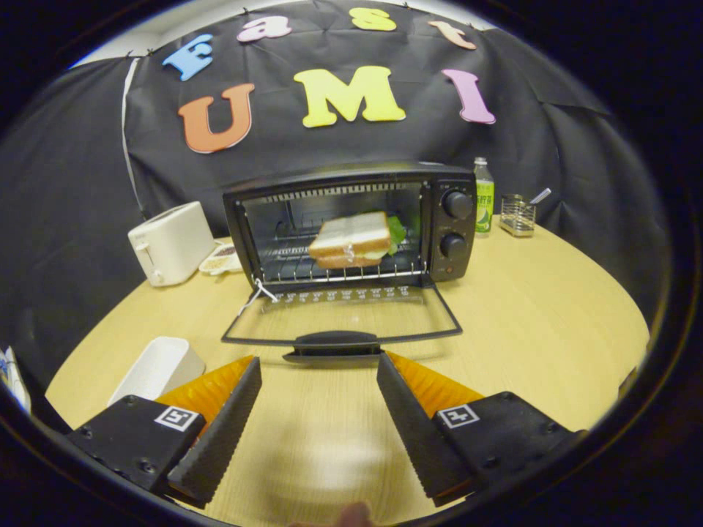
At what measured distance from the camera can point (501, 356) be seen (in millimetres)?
218

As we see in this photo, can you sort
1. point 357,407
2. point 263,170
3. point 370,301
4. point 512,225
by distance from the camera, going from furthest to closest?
point 263,170 → point 512,225 → point 370,301 → point 357,407

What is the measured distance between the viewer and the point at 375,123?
0.671 meters

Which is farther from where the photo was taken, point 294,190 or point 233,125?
point 233,125

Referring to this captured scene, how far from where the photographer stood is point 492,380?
7.50 inches

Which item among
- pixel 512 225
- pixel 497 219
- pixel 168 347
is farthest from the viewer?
pixel 497 219

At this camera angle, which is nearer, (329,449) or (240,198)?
(329,449)

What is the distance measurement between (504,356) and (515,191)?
0.862 meters

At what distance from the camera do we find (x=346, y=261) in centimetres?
29.6

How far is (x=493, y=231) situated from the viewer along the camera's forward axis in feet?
1.762

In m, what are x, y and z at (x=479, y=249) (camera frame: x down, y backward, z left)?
(-0.037, -0.460, -0.274)

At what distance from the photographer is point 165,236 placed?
38.6cm

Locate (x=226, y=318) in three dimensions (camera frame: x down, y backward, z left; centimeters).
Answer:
(9.7, -32.2, 18.9)

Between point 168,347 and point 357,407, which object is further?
point 168,347

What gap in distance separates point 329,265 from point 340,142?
23.89 inches

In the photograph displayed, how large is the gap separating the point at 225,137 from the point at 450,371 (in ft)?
3.109

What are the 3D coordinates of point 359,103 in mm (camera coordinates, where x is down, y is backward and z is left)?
(-624, -641, -50)

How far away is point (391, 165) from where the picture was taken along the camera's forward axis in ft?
1.077

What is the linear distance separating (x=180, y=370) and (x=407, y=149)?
85.9 cm

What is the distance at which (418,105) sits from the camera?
0.636 metres

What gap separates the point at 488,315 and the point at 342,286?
0.735ft

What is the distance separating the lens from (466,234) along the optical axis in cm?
30.2

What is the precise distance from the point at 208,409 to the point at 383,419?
6.30 inches
